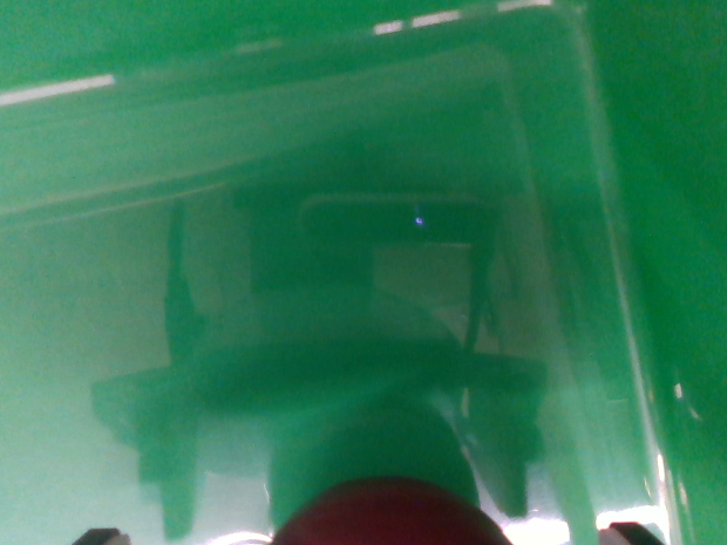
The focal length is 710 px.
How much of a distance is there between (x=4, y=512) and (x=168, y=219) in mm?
73

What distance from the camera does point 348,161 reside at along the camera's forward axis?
6.19 inches

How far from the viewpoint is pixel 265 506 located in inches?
6.32

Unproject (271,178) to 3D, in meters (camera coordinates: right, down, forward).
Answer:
(-0.020, -0.020, 0.156)

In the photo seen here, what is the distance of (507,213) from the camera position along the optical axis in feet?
0.526

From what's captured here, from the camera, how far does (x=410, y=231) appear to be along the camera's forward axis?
0.522 ft

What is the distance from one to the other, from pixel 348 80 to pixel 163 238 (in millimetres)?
53

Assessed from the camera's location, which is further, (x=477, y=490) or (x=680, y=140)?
(x=477, y=490)

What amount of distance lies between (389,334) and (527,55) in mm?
68

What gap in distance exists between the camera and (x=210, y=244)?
0.156 m

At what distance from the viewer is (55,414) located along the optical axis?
156 mm

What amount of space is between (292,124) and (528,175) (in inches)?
2.10

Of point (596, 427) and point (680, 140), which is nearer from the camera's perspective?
point (680, 140)

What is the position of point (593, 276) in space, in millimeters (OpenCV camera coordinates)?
(52, 1, 162)

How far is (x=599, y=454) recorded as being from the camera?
0.165 m

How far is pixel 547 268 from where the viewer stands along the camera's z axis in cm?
16.2

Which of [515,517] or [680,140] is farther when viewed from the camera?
[515,517]

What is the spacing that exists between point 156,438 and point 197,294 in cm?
3.3

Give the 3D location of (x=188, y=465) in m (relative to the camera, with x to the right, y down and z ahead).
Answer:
(-0.039, 0.043, 0.159)

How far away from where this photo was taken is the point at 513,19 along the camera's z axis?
157 millimetres
